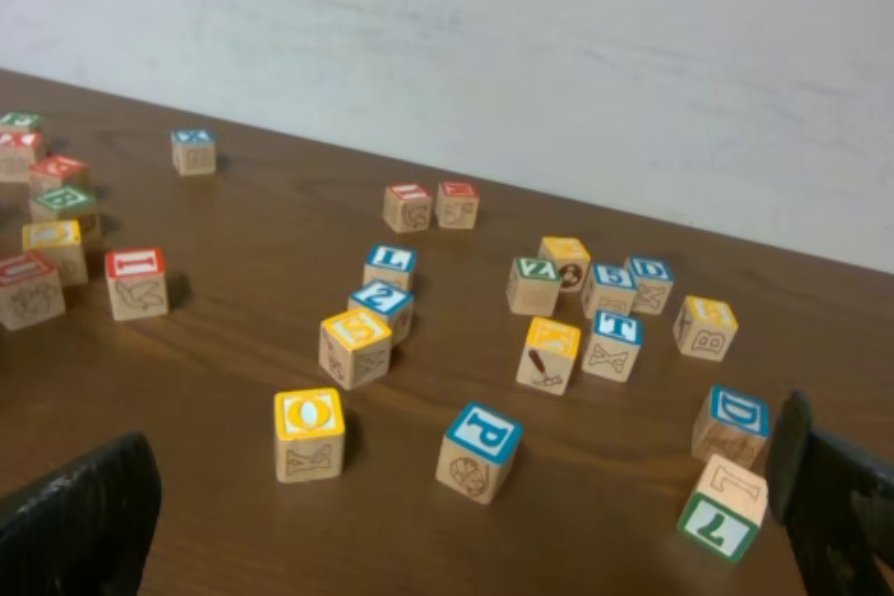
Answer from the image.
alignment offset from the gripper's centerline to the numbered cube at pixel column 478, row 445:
right 1 cm and down 12 cm
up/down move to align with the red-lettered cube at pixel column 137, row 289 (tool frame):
down 9 cm
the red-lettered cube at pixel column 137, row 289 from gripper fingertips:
32 cm
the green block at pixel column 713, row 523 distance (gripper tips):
24 cm
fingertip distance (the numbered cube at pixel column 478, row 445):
19 cm
